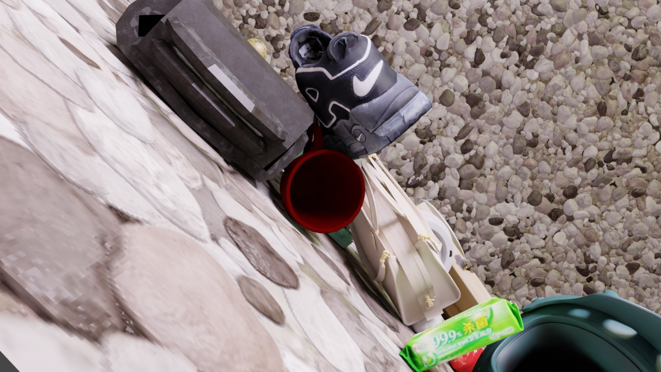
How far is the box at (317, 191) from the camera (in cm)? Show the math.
Opposite edges: (322, 148), (322, 233)
Actual size ~ 12.5 cm
Size in the image = 233 - 148 = 85 px
Focal length ~ 470 px
Depth = focal length * actual size / size in the image = 470 * 12.5 / 85 = 69.1 cm
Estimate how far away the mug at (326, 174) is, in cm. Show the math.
Opposite edges: (293, 160), (353, 220)
Actual size ~ 9.4 cm
Size in the image = sqrt((353 - 293)**2 + (220 - 160)**2) = 85 px
Depth = focal length * actual size / size in the image = 470 * 9.4 / 85 = 52.0 cm
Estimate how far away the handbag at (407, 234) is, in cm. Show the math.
Opposite edges: (357, 161), (453, 303)
Actual size ~ 21.2 cm
Size in the image = sqrt((453 - 357)**2 + (303 - 161)**2) = 171 px
Depth = focal length * actual size / size in the image = 470 * 21.2 / 171 = 58.3 cm
